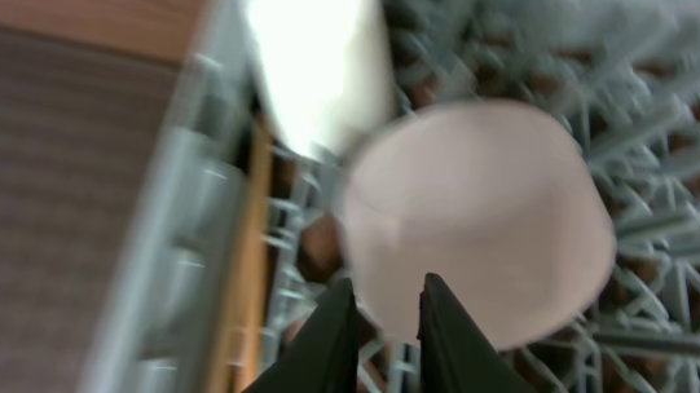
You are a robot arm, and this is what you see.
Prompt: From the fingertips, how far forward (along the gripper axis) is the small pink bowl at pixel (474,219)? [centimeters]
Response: approx. 6.6 centimeters

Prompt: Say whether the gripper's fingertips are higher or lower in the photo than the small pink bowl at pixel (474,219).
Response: lower

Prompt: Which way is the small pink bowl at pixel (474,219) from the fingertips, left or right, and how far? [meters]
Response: 0.036 meters to the right

